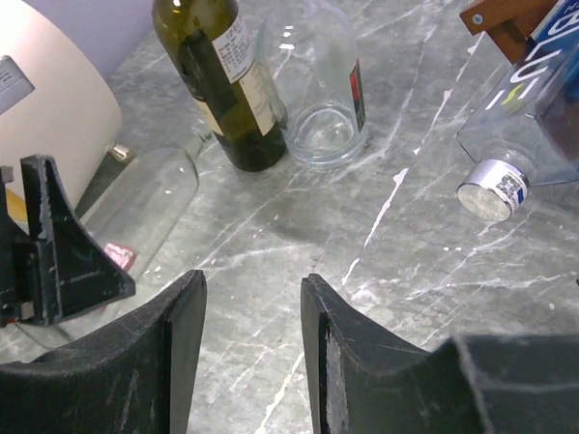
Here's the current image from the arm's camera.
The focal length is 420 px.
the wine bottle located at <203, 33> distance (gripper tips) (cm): 26.6
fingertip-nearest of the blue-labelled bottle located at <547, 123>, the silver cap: silver cap
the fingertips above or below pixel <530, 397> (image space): above
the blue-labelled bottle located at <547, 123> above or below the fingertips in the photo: above
